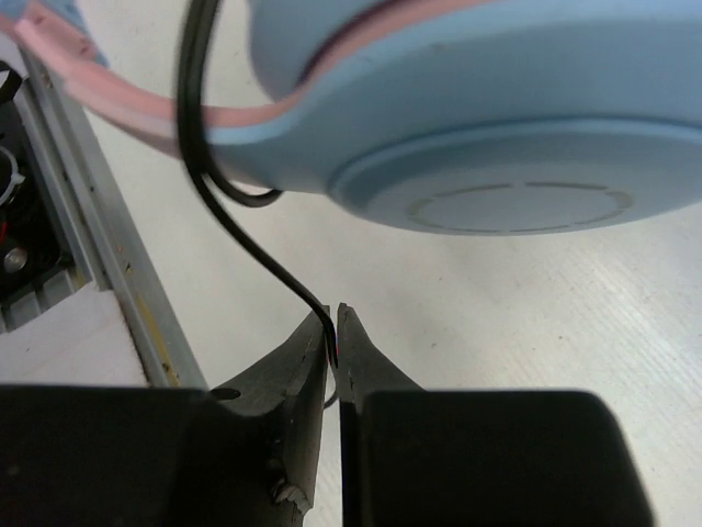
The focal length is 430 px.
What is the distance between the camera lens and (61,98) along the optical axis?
393 millimetres

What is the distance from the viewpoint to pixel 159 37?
15.04 inches

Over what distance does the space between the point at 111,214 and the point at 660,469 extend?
1.312 feet

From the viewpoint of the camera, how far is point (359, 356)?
0.323ft

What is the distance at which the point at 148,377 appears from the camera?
0.289 metres

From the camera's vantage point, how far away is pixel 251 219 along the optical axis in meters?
0.307

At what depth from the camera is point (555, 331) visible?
246 millimetres

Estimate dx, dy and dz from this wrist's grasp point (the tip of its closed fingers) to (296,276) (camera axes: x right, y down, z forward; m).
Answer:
(-0.030, -0.012, 0.138)

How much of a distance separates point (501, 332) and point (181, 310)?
0.691ft

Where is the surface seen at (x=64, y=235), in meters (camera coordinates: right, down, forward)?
(-0.229, -0.027, 0.338)

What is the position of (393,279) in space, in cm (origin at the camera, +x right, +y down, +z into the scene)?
(2.7, 0.6, 27.4)

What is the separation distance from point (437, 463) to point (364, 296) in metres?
0.244

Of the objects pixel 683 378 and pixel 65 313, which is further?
pixel 65 313

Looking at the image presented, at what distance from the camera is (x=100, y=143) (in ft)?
1.175

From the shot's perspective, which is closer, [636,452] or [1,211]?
[636,452]

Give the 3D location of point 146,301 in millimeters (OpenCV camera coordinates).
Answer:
(-148, 23, 310)

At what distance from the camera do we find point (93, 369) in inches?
11.58

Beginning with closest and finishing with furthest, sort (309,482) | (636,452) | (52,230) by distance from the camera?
(309,482) → (636,452) → (52,230)

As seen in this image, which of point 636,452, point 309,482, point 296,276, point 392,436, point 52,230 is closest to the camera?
point 392,436

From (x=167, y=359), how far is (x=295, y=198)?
0.142 meters

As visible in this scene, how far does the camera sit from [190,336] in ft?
0.949

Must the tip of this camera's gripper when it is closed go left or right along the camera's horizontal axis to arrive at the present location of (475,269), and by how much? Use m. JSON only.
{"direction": "right", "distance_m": 0.083}

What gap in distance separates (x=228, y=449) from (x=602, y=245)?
0.269 meters

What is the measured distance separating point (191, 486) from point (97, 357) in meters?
0.311

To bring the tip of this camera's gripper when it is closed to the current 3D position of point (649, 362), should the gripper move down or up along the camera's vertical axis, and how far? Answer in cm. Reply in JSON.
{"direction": "down", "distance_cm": 3.4}

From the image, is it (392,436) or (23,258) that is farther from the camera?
(23,258)

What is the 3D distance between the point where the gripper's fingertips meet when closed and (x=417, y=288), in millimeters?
129
